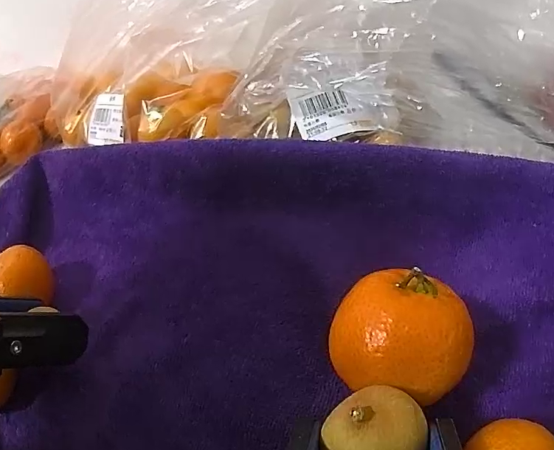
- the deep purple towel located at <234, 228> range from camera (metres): 0.212
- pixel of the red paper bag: Red paper bag not found.
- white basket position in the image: No white basket in view.
